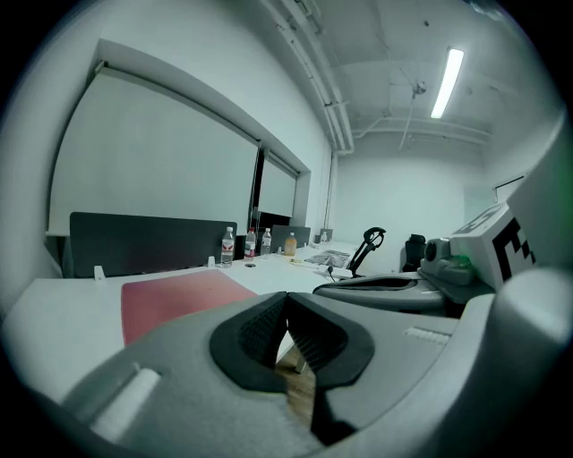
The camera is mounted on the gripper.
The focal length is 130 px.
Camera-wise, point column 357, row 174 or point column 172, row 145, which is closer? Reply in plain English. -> The nearer to the camera, of point column 357, row 174 and point column 172, row 145, is point column 172, row 145.
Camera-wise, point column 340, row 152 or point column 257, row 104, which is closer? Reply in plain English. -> The nearer to the camera, of point column 340, row 152 and point column 257, row 104, is point column 257, row 104.
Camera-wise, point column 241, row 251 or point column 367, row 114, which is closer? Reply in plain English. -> The nearer to the camera, of point column 241, row 251 and point column 367, row 114, is point column 241, row 251.
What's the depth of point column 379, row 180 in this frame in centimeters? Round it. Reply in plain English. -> The depth of point column 379, row 180 is 239 cm.
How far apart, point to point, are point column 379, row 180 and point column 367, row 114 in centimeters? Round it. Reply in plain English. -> In the real scene, point column 379, row 180 and point column 367, row 114 are separated by 142 cm, point to point.
